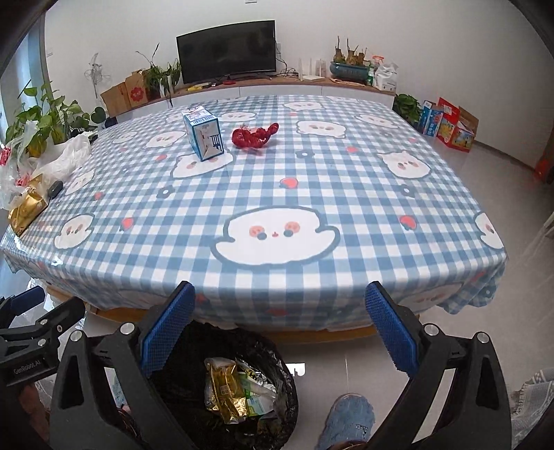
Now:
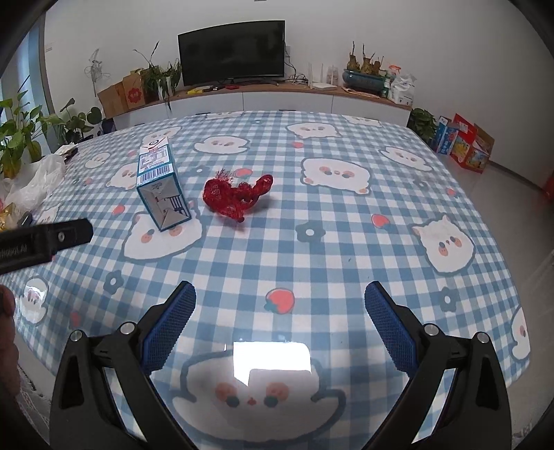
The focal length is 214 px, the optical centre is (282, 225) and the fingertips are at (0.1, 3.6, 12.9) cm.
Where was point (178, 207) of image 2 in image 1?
[216, 143]
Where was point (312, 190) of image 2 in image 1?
[305, 136]
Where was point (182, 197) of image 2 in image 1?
[220, 136]
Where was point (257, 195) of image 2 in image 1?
[269, 135]
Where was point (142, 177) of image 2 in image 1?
[195, 122]
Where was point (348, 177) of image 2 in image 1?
[329, 130]
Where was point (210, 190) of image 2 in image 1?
[236, 135]
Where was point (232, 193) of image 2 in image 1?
[252, 136]
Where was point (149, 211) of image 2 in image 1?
[197, 144]
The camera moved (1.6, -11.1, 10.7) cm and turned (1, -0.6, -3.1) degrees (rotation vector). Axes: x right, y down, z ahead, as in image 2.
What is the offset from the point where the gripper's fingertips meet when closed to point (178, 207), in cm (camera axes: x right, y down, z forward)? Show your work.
Same point in image 1: (216, 143)
Lens distortion: too large to triangulate
Depth by eye ≈ 20.7 cm
Right of the camera ≈ -11.0 cm
Down from the camera ≈ -2.0 cm
Offset = (right, down, depth) − fingertips = (-11.0, -2.0, 20.7) − (0.1, 3.6, 12.9) = (-11.1, -5.6, 7.8) cm
Between the fingers? no
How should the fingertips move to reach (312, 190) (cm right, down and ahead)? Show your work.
Same point in image 1: (305, 136)
Lens distortion: too large to triangulate
Depth by eye ≈ 26.1 cm
Right of the camera = (x − centre x) × depth ÷ focal length = (312 − 282) × 26.1 ÷ 214 = 3.7 cm
Down from the camera = (y − centre y) × depth ÷ focal length = (190 − 225) × 26.1 ÷ 214 = -4.3 cm
Offset = (right, down, depth) − fingertips = (3.7, -4.3, 26.1) − (0.1, 3.6, 12.9) = (3.6, -7.9, 13.2) cm
Between the fingers? no
